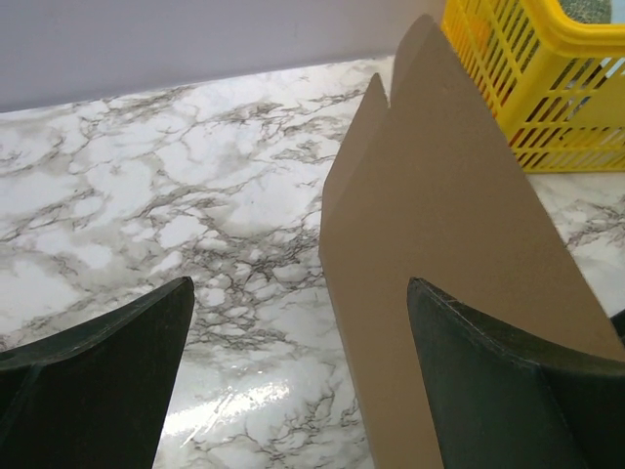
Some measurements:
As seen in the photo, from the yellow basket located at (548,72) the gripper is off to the left.
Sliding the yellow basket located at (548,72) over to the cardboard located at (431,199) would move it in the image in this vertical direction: down.
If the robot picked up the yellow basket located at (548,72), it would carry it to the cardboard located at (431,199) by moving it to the left in the frame.
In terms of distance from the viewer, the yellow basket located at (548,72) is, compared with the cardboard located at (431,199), farther.
